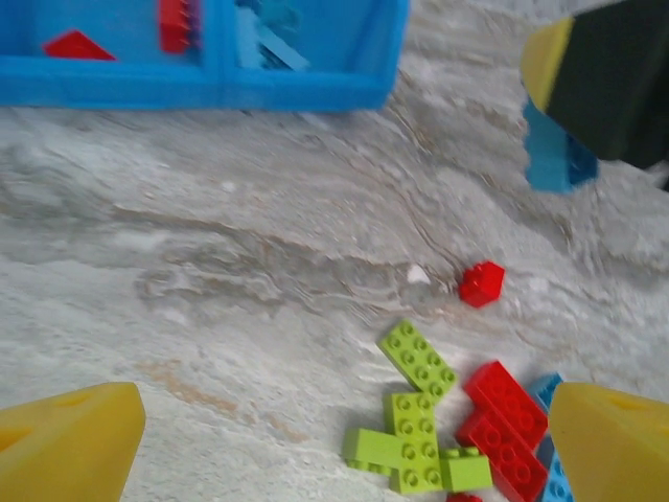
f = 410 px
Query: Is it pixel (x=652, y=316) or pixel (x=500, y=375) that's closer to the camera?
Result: pixel (x=500, y=375)
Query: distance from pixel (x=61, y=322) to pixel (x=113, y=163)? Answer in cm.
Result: about 12.8 centimetres
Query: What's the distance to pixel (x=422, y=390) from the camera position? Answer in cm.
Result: about 31.4 centimetres
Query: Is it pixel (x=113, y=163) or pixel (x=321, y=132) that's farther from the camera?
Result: pixel (x=321, y=132)
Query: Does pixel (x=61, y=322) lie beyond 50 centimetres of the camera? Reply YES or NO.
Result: NO
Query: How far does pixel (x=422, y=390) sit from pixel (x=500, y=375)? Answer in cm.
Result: about 6.5 centimetres
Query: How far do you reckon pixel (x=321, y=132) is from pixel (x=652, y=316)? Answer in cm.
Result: about 39.8 centimetres
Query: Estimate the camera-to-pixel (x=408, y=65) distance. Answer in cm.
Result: about 47.4 centimetres
